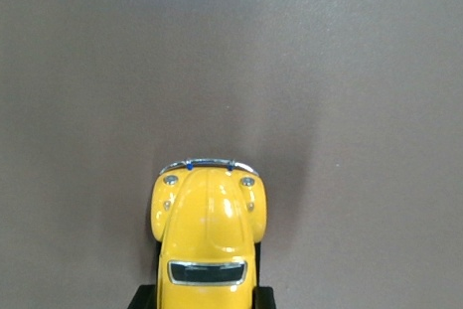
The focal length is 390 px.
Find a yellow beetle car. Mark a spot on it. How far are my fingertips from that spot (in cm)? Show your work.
Where the fingertips would meet: at (207, 308), depth ≈ 16.4 cm
Yellow beetle car: at (206, 276), depth ≈ 13.9 cm
Ahead = object depth - fingertip depth = 13.9 - 16.4 = -2.5 cm
Right of the fingertips ≈ 0.1 cm
Down from the fingertips ≈ -2.0 cm
Distance = √(ahead² + right² + down²) = √((-2.5)² + 0.1² + (-2.0)²) = 3.2 cm
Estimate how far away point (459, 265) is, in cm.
18.0
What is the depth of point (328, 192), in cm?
17.4
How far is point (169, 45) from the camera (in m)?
0.17
